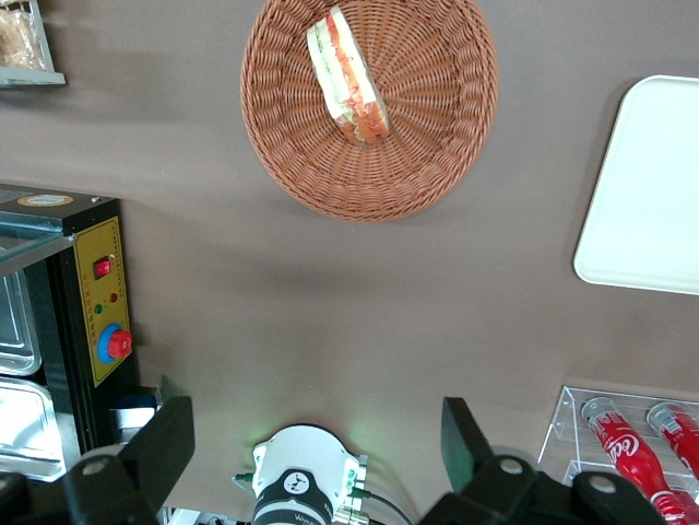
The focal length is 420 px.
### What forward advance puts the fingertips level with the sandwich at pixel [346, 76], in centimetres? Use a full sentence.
Projected onto the approach axis, the distance from the fingertips to the sandwich at pixel [346, 76] comes to 32.9 centimetres.

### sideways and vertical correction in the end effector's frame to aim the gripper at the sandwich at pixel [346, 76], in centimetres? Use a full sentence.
The alignment correction needed for the sandwich at pixel [346, 76] in the gripper's own frame is 0.8 centimetres to the right and 20.7 centimetres up.

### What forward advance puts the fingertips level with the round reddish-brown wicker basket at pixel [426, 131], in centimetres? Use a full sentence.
Projected onto the approach axis, the distance from the fingertips to the round reddish-brown wicker basket at pixel [426, 131] comes to 40.0 centimetres.

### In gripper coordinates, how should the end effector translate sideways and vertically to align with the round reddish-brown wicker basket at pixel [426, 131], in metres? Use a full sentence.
To center the round reddish-brown wicker basket at pixel [426, 131] on the tool axis, the gripper moves 0.107 metres to the right and 0.160 metres up.

